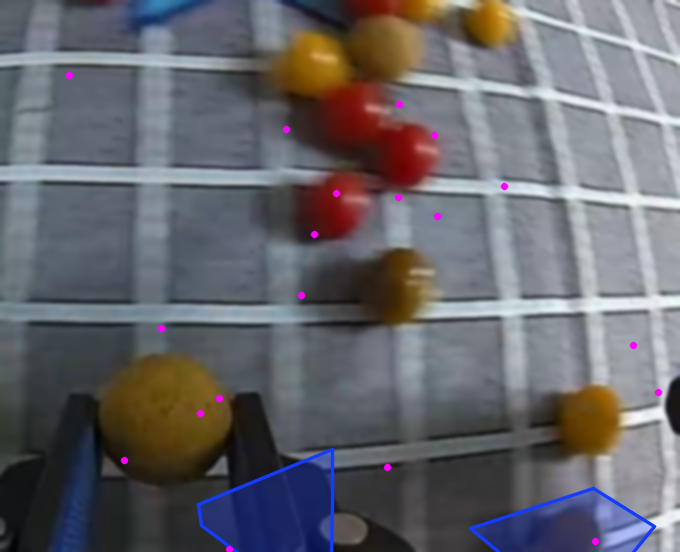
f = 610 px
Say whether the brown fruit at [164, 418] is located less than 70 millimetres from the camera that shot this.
no
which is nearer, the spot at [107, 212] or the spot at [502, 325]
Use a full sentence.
Of the spot at [107, 212] and the spot at [502, 325], nearest the camera position is the spot at [107, 212].
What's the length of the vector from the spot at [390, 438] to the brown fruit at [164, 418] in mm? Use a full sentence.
The real-world distance between the spot at [390, 438] and the brown fruit at [164, 418] is approximately 93 millimetres.
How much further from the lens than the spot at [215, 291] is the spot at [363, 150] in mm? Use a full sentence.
The depth gap between the spot at [215, 291] and the farther spot at [363, 150] is 29 millimetres.
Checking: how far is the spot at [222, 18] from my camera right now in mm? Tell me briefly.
The scene depth at the spot at [222, 18] is 205 millimetres.
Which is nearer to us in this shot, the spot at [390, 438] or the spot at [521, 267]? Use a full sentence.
In the depth comparison of the spot at [390, 438] and the spot at [521, 267], the closer one is the spot at [390, 438].
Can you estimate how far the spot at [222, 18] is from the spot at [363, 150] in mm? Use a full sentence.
From the spot at [363, 150] to the spot at [222, 18] it is 70 millimetres.
